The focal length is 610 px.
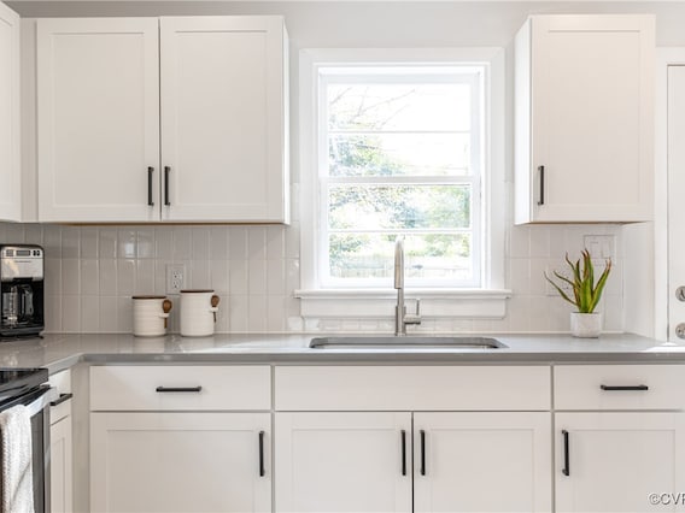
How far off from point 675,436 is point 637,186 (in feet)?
3.07

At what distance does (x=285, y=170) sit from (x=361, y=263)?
613mm

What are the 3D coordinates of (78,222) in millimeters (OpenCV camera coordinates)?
(-1046, -136, 2408)

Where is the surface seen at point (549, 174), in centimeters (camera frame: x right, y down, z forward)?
(81, -32, 239)

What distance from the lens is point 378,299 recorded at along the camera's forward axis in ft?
8.79

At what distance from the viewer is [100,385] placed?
6.94 ft

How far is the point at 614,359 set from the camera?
6.91 ft

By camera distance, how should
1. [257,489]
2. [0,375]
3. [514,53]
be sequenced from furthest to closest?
1. [514,53]
2. [257,489]
3. [0,375]

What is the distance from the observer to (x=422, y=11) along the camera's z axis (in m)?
2.68

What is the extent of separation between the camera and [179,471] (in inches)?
82.9

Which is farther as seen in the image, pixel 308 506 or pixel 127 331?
pixel 127 331

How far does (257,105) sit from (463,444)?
4.84 feet

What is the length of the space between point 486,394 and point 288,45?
168 centimetres

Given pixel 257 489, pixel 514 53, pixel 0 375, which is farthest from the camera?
pixel 514 53

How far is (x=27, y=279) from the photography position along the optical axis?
2.42 meters

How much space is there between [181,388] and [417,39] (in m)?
1.77

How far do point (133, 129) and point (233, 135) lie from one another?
15.4 inches

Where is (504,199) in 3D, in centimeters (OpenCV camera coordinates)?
(72, -25, 269)

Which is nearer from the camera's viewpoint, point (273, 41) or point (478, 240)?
point (273, 41)

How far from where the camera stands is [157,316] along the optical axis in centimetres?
253

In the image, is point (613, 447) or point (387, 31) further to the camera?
point (387, 31)

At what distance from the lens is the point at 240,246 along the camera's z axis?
2705mm

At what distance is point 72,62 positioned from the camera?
2375 mm
